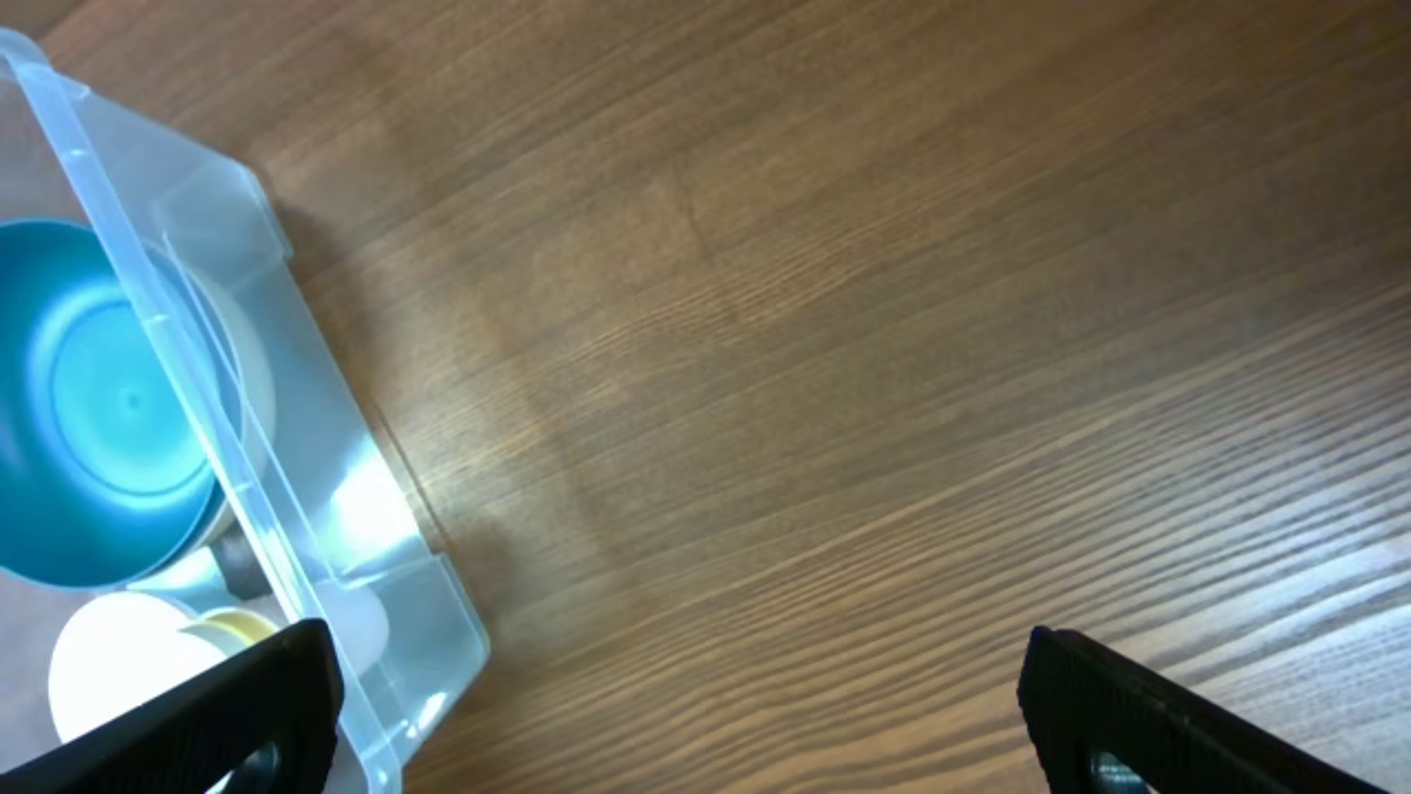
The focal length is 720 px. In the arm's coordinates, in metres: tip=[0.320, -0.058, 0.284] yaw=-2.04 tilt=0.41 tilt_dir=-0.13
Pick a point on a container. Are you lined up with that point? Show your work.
Container: at (325, 559)
Going straight down, the gripper lands at: (781, 439)
Gap right in the picture ≈ -0.203 m
Gap up in the picture ≈ -0.050 m
Picture right, in the arm's axes = (cos(yaw), sin(yaw)) = (cos(-2.04), sin(-2.04)) = (-0.452, -0.892)
Picture up, in the arm's axes = (-sin(yaw), cos(yaw)) = (0.892, -0.452)
Move = gap right × picture right + gap up × picture up = -0.203 × (-0.452, -0.892) + (-0.050) × (0.892, -0.452) = (0.047, 0.204) m
New position = tip + move = (0.320, -0.058) + (0.047, 0.204) = (0.367, 0.146) m
Distance to move = √(0.047² + 0.204²) = 0.209 m
Lined up (within 0.02 m)? 0.209 ≥ 0.02, so no
